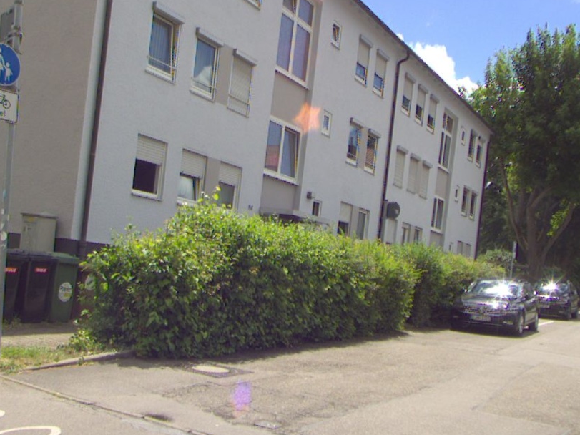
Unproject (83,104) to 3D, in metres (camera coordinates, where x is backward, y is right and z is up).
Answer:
(-13.19, -3.88, 2.04)

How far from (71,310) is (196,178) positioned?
5.90 m

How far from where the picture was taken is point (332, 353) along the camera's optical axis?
454 inches

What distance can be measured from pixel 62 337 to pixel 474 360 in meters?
7.01

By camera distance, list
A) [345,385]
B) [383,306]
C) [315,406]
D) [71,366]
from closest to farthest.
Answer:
[315,406], [71,366], [345,385], [383,306]

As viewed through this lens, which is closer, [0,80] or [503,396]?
[0,80]

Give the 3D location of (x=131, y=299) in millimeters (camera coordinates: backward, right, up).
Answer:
(-9129, -2097, -1036)

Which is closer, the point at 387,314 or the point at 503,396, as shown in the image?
the point at 503,396

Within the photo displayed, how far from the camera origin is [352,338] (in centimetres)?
1408

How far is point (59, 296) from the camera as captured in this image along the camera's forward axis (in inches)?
426

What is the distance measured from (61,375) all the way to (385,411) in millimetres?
3340

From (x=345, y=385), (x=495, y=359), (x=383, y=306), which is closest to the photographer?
(x=345, y=385)

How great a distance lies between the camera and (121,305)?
30.7 feet

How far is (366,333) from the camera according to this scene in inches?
588

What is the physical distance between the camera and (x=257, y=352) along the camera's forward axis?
1067cm

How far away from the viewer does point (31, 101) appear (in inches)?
547

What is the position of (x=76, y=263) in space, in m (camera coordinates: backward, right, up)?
(-11.06, -3.40, -0.71)

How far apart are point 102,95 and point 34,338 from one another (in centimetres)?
565

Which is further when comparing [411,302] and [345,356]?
[411,302]

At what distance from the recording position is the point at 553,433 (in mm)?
6850

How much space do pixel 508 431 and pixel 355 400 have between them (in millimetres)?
1571

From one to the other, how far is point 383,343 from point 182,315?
6294 millimetres

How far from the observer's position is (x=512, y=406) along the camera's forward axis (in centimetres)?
821
